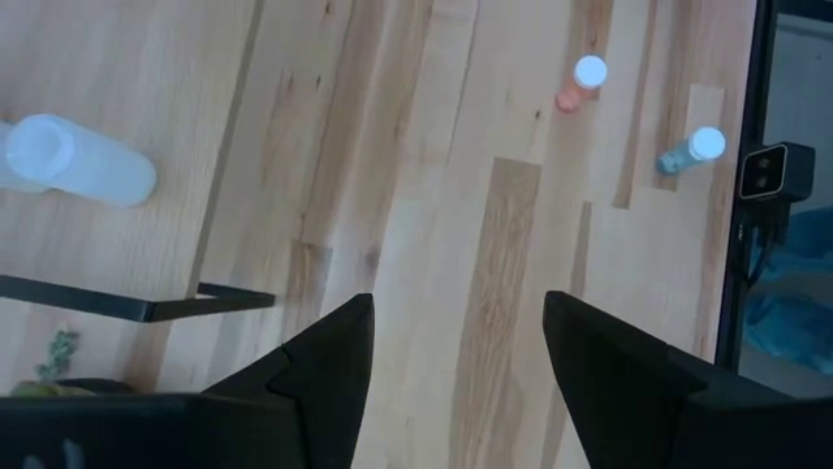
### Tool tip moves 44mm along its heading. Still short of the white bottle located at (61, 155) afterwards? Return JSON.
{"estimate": true}

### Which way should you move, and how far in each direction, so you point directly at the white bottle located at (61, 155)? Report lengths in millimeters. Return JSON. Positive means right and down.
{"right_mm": -174, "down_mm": -26}

